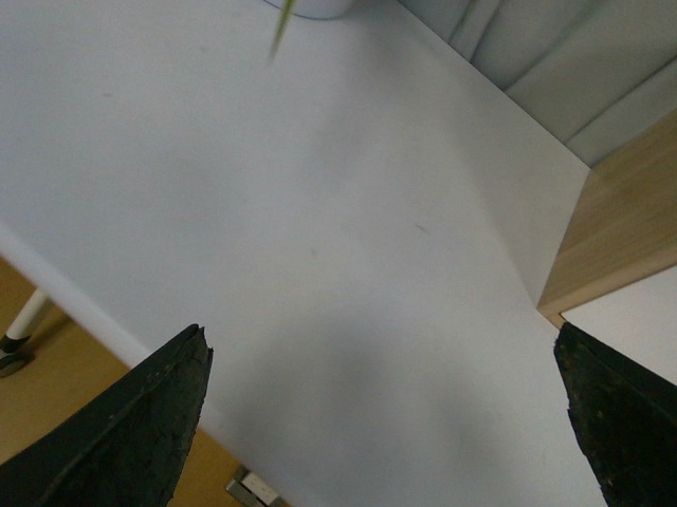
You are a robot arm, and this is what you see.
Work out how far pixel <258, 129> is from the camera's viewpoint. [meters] 0.33
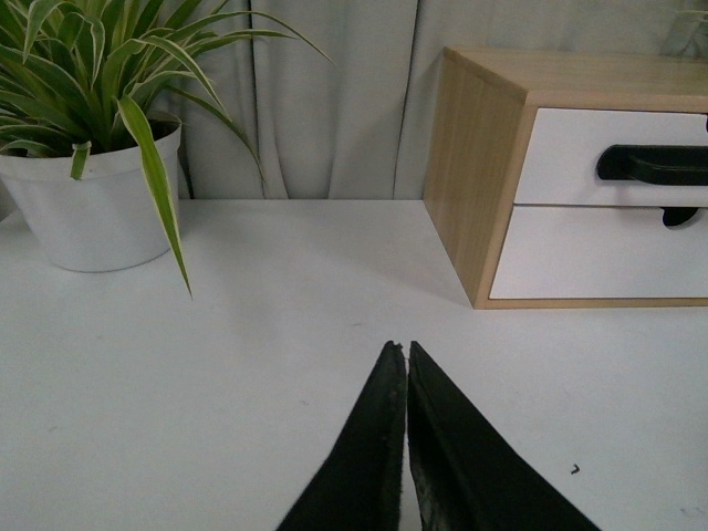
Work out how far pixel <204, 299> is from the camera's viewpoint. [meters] 0.44
